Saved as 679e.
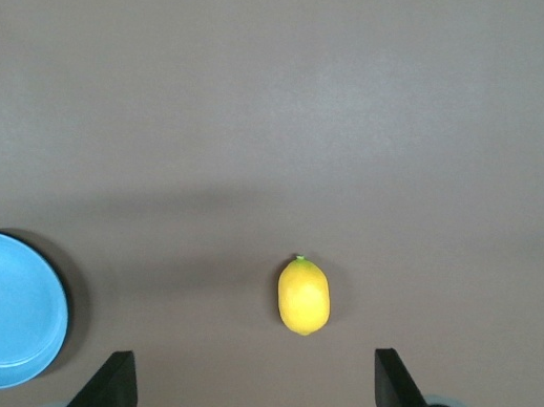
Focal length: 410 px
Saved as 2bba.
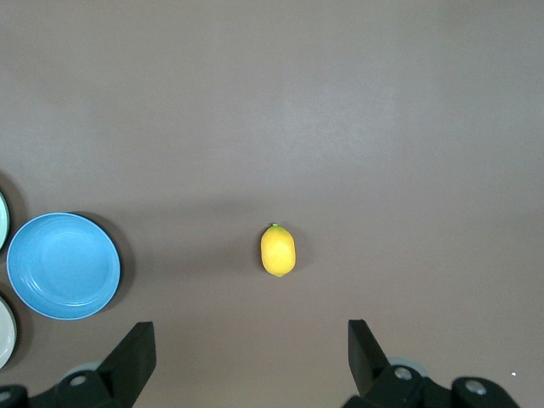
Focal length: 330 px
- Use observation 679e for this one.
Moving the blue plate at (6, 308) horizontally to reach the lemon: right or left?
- right
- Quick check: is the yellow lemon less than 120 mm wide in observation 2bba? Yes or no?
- yes
